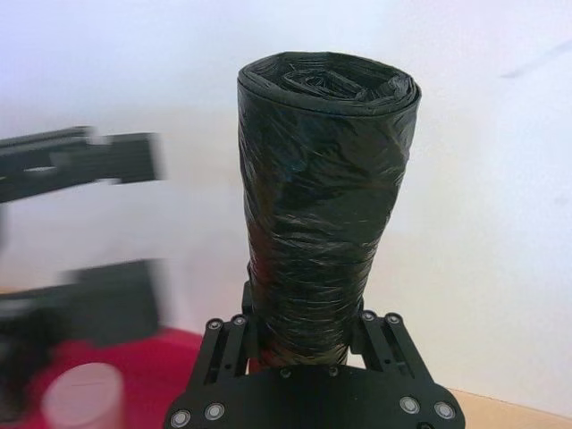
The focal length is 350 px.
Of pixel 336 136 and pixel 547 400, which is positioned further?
pixel 547 400

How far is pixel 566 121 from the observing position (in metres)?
0.212

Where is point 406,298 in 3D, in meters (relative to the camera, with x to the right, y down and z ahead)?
(0.101, 0.069, 0.291)

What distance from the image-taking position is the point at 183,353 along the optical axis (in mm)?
338

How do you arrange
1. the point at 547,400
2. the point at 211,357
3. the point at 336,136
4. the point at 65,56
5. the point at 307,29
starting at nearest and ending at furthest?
the point at 336,136 < the point at 211,357 < the point at 307,29 < the point at 65,56 < the point at 547,400

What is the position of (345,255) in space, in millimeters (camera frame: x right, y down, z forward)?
(19, 12, 107)

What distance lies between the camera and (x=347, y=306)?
0.128m

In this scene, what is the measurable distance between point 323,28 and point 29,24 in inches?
7.58

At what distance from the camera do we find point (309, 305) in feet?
0.399

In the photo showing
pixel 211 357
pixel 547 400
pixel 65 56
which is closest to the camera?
pixel 211 357

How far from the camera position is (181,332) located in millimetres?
346

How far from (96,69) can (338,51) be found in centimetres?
16.2

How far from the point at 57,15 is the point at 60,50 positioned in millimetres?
21

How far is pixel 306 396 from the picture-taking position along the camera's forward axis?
0.103 metres

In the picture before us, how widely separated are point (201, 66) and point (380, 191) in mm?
177

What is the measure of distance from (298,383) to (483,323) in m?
0.249

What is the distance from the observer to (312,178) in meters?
0.088

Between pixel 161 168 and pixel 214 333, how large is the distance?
0.534 ft

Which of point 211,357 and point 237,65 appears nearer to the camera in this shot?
point 211,357

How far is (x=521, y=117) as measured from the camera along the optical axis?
21.4cm

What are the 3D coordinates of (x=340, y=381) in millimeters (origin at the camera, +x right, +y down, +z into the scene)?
(18, 51, 108)

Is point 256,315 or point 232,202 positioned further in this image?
point 232,202

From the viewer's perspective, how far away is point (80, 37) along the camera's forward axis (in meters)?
0.229
